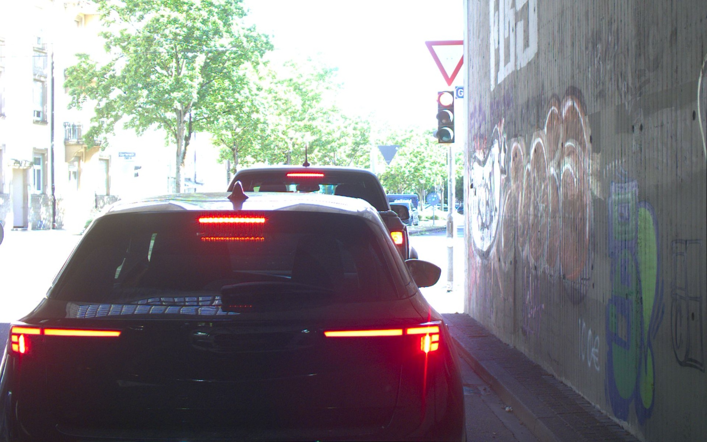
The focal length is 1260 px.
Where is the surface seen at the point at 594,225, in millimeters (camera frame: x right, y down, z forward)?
(1726, 64, 8937)

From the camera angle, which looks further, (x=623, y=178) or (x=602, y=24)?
(x=602, y=24)

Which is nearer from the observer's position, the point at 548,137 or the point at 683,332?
the point at 683,332

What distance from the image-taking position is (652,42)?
23.8 ft

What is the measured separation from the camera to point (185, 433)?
4261mm

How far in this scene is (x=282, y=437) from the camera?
4.37 metres

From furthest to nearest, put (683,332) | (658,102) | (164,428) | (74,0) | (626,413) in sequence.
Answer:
1. (74,0)
2. (626,413)
3. (658,102)
4. (683,332)
5. (164,428)

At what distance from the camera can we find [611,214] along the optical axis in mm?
8342

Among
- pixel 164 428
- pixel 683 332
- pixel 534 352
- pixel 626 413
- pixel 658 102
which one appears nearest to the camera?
pixel 164 428

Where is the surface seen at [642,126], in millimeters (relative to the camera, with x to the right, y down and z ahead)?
(1734, -531, 7505)

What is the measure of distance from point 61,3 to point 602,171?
2165 inches

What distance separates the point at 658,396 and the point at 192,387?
365cm

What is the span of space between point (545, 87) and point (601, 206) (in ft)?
7.83

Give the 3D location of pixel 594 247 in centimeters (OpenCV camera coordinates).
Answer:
(170, 21, 881)

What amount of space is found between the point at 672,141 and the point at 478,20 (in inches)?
351

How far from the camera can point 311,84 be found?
7818cm

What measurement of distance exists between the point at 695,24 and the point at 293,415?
3.36m

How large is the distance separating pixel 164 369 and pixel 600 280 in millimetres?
5003

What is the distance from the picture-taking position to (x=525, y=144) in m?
11.8

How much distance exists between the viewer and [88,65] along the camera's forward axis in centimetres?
5590

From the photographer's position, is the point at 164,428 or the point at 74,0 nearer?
the point at 164,428

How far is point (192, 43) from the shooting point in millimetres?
54590

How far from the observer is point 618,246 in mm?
8112
